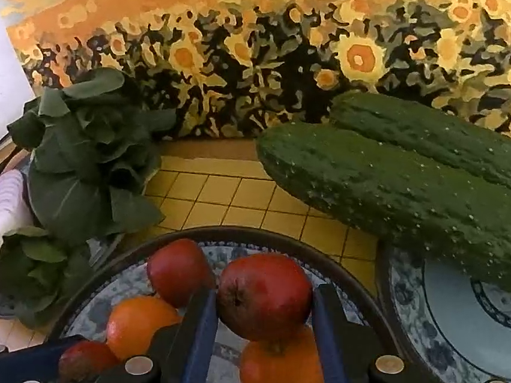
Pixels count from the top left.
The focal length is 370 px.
(1) Guess how far the blue patterned plate at (x=471, y=332) is from the lens. Tell me briefly.
Solution: Approximately 13.5 cm.
(2) Can you estimate how wide the red apple at (x=264, y=299) actually is? Answer in a sentence.
Solution: It measures about 3.0 cm.
(3) Give me the range from the camera to the orange at (x=137, y=318). Tell me briefly.
Solution: Depth: 14.2 cm.
(4) What's the 3D distance the blue patterned plate at (x=471, y=332) to the red apple at (x=264, y=299)? Answer in a sentence.
Solution: I get 9.6 cm.
(5) How far from the camera would you say the red apple at (x=264, y=299) is? Tell me briefly.
Solution: 11.0 cm.
